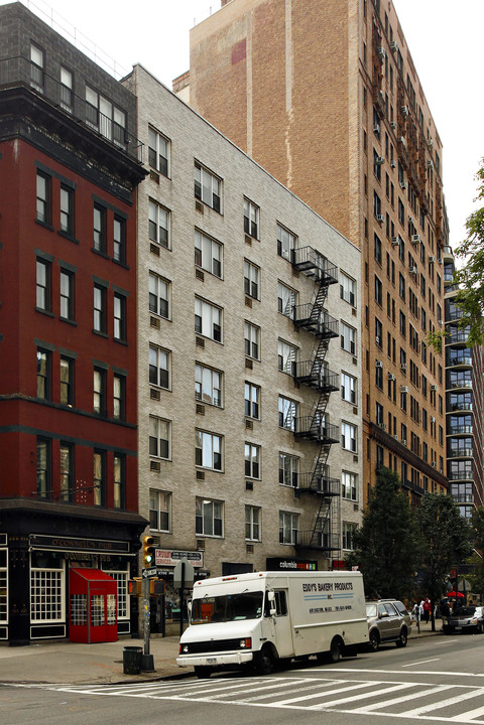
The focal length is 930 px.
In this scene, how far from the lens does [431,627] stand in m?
51.6

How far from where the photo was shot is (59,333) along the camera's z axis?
32188 mm

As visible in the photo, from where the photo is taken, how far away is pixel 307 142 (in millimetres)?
63281

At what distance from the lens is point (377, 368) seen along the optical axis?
211 feet

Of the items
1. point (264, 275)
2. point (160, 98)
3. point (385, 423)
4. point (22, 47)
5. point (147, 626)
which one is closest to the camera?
point (147, 626)

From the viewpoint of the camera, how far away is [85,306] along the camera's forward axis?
33.7 meters

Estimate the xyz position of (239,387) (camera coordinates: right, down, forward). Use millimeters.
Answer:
(-121, 1183, 44344)

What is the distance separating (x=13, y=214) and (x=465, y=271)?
15427mm

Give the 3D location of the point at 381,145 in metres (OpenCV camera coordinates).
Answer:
(10.33, -16.08, 68.50)

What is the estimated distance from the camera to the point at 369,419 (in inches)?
2391

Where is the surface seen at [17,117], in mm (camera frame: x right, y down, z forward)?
(-7494, -8202, 30922)

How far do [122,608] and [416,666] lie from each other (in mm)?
13789

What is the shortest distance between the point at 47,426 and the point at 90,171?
1003 cm

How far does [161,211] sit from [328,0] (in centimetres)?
3258

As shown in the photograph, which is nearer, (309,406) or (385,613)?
(385,613)

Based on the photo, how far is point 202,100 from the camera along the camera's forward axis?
240 ft

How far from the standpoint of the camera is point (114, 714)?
15078 mm

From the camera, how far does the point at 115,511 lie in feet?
111

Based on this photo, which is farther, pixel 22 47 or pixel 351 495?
pixel 351 495

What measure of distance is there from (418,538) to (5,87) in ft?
95.0

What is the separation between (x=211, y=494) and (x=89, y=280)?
12087mm

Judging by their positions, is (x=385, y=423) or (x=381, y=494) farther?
(x=385, y=423)

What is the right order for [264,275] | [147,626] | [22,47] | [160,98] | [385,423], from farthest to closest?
1. [385,423]
2. [264,275]
3. [160,98]
4. [22,47]
5. [147,626]
